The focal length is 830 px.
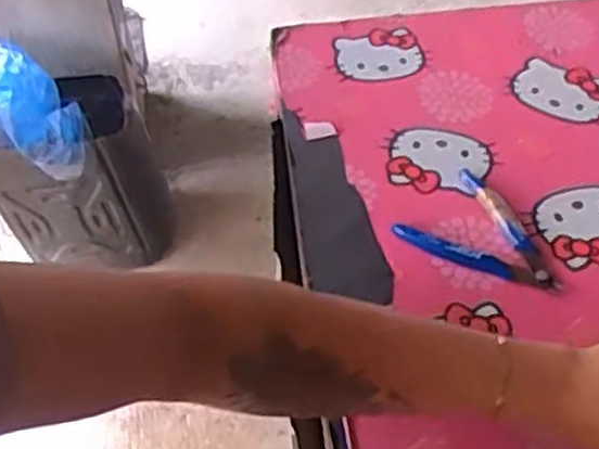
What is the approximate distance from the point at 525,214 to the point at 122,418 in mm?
1062

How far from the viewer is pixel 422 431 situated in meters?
0.51

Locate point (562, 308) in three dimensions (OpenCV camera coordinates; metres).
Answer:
(0.179, 0.057, 0.566)

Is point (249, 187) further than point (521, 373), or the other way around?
point (249, 187)

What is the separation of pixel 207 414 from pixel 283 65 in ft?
2.93

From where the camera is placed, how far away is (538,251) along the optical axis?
0.59 m

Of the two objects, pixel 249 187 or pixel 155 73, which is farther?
pixel 155 73

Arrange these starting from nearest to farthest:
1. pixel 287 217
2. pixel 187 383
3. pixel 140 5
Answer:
pixel 187 383 → pixel 287 217 → pixel 140 5

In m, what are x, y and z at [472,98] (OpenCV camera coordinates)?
(0.149, -0.109, 0.715)

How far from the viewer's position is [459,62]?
2.431ft

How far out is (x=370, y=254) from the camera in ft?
1.99

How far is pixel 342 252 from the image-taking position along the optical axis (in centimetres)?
61.4

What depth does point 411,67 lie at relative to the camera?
74.6 centimetres

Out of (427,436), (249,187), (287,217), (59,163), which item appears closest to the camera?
(427,436)

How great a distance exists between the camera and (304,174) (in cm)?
66.9

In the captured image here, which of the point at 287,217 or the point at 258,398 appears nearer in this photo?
the point at 258,398

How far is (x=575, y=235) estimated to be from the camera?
613 millimetres

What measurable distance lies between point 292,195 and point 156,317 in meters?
0.27

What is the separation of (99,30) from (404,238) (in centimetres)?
115.4

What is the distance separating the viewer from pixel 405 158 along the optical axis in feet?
2.19

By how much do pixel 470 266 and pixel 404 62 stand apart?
237 mm

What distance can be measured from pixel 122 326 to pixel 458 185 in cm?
32.2

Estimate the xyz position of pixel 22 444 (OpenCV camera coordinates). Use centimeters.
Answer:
(-50.3, 39.8, 150.1)
